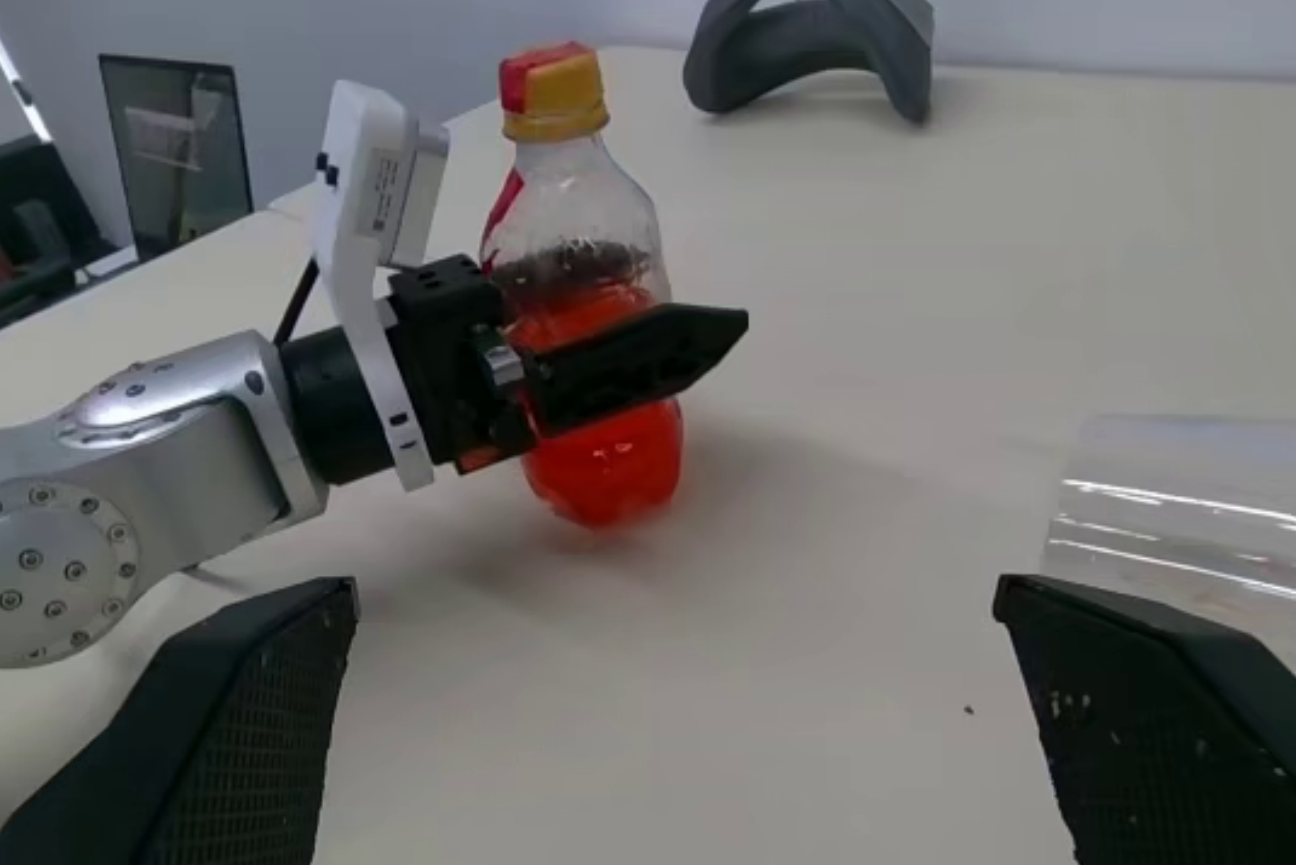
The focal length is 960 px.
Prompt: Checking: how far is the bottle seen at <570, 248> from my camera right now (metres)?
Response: About 0.291 metres

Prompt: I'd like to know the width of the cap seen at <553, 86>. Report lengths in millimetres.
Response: About 29 millimetres

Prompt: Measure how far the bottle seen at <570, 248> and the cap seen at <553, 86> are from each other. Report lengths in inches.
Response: About 1.8 inches

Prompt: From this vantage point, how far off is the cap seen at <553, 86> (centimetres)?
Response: About 27.0 centimetres

